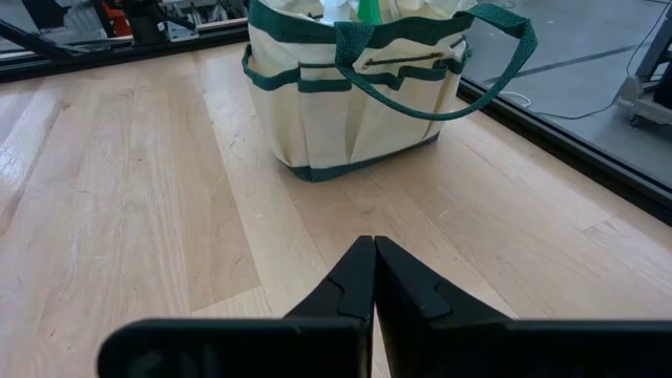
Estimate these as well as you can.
Q: Determine whether the gripper, moving straight ahead, would come within 40 mm of the bag near <351, 103>. Is it so? Answer in JSON.
A: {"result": true}
Q: For reaching the bag near <351, 103>, does the handle go up or down in the picture? Answer in JSON.
A: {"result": "down"}
